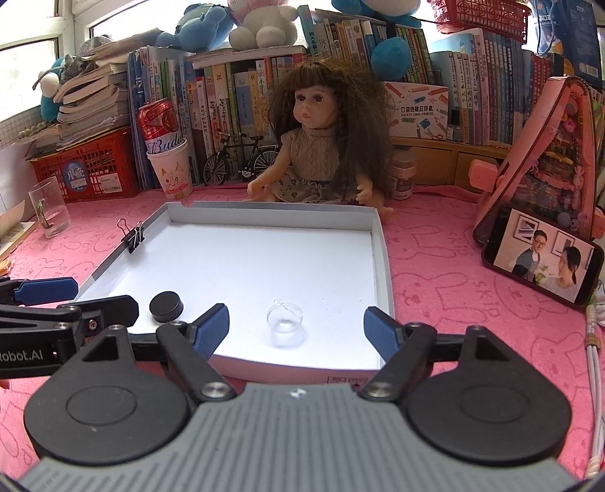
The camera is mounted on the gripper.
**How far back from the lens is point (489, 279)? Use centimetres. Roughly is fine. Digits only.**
27

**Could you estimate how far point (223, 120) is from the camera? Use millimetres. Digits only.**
483

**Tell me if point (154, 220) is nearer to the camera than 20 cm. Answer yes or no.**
No

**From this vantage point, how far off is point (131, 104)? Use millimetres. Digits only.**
436

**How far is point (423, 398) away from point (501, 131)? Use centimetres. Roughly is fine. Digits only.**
58

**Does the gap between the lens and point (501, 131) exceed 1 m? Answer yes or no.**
No

